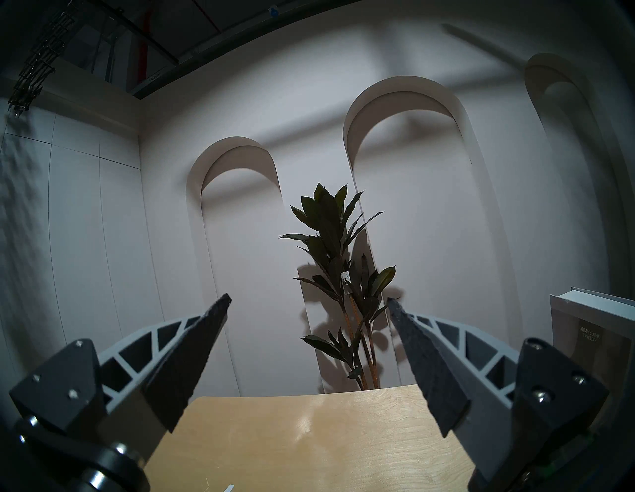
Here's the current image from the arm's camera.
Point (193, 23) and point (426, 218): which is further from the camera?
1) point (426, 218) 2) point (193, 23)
2
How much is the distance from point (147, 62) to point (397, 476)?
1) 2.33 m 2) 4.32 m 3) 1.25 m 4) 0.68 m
2
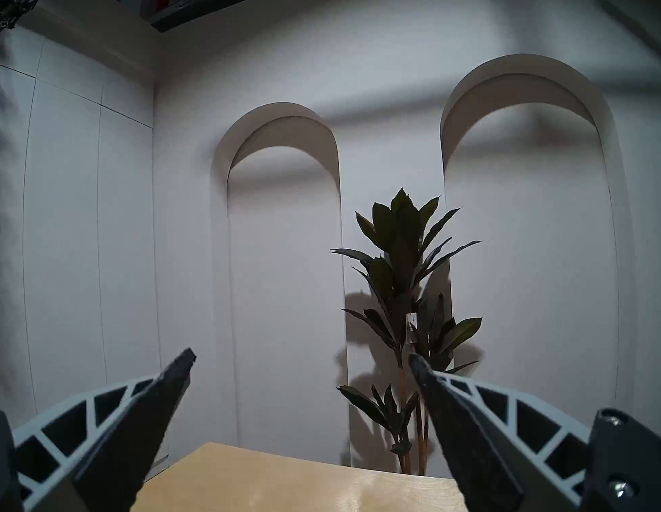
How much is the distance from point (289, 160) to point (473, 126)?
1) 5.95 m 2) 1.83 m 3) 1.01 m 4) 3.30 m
3
